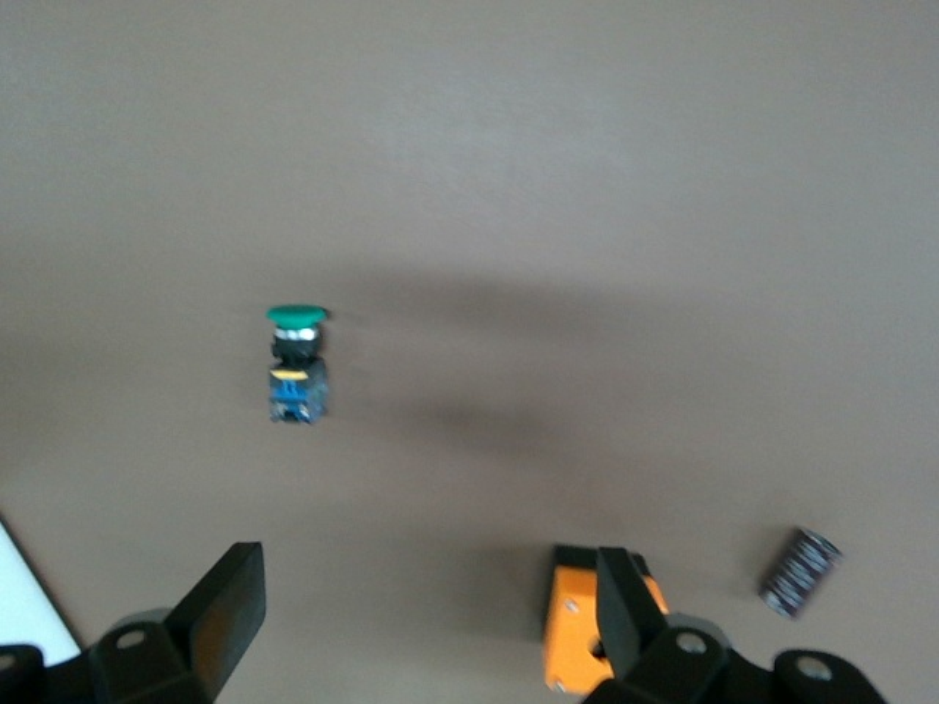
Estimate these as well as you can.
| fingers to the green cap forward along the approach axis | 22.9 cm |
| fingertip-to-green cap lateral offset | left 11.2 cm |
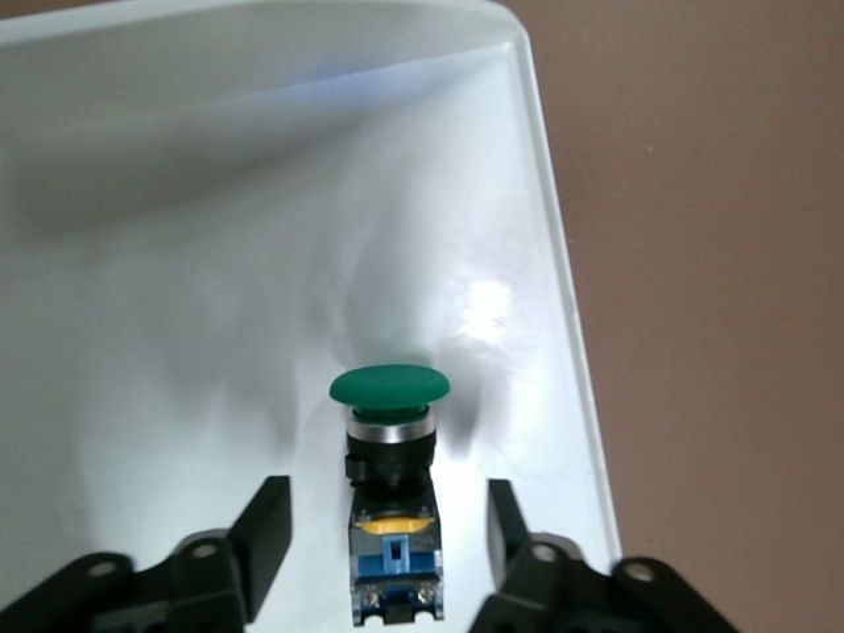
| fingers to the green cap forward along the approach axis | 1.5 cm |
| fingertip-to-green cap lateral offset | left 0.3 cm |
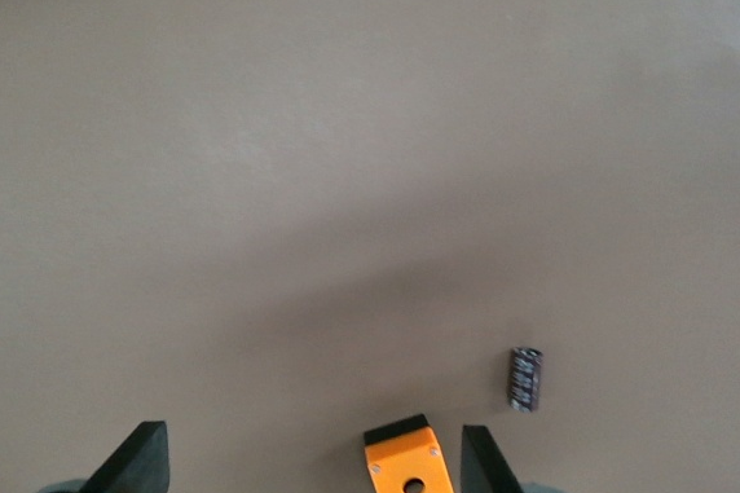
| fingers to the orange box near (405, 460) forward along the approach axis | 30.7 cm |
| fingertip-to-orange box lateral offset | right 6.6 cm |
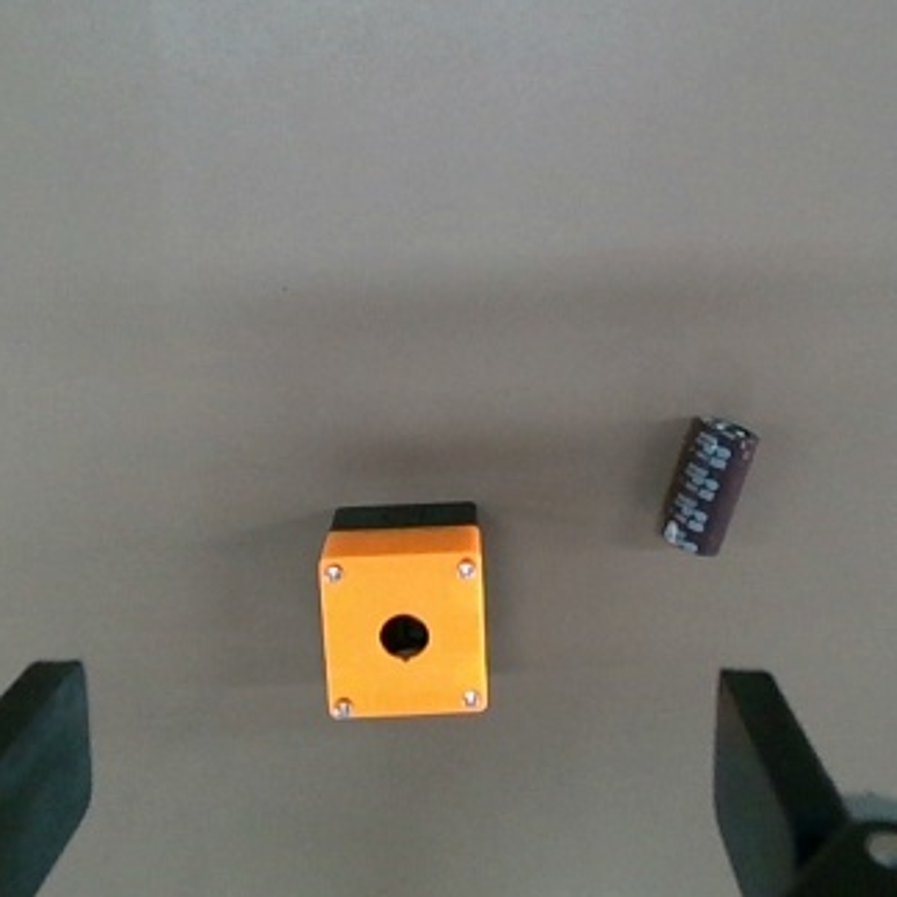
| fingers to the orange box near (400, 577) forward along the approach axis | 30.5 cm |
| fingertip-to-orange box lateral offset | left 2.3 cm |
